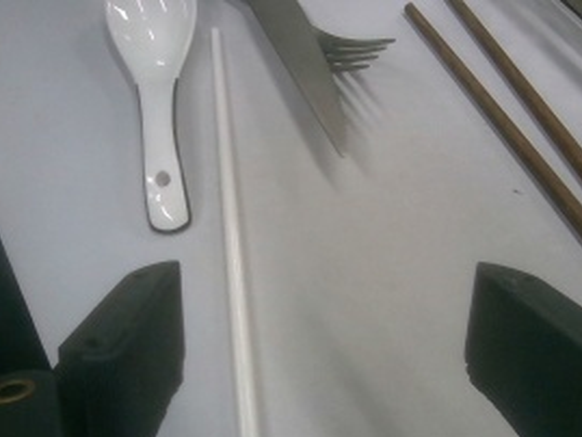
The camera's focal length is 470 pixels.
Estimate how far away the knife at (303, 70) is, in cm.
20.9
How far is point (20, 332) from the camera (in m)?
0.23
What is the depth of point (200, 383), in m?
0.17
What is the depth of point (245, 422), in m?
0.17
